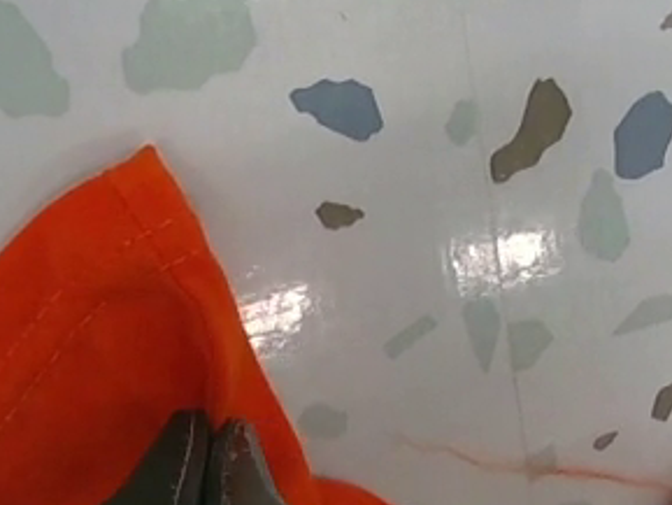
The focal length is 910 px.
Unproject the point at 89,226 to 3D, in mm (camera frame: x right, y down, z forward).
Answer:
(-39, -4, 141)

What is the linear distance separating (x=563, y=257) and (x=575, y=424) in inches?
1.33

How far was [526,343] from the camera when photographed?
0.170 meters

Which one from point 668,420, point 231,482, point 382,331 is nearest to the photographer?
point 231,482

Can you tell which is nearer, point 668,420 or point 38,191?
point 38,191

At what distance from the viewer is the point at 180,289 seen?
0.145m

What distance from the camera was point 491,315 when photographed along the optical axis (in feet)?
0.548

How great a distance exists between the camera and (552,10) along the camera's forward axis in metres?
0.157

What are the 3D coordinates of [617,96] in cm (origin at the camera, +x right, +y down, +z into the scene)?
(4.9, -2.7, 16.4)

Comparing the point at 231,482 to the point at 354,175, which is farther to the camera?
the point at 354,175

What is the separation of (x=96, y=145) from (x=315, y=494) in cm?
7.2

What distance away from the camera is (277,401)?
6.19 inches

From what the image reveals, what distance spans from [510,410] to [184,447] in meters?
0.074

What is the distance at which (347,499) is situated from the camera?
0.545 feet

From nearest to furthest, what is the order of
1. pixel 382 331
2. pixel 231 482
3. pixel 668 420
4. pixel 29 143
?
pixel 231 482
pixel 29 143
pixel 382 331
pixel 668 420

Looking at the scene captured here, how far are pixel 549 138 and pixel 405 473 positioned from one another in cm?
6.6

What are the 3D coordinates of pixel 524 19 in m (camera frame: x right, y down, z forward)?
(0.031, -0.039, 0.156)

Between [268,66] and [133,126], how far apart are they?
24 millimetres

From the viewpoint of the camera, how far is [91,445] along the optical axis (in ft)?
0.489

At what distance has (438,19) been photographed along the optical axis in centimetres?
15.2

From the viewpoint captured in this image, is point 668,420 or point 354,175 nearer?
point 354,175

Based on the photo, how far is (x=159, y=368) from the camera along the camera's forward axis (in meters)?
0.149

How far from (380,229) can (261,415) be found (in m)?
0.038
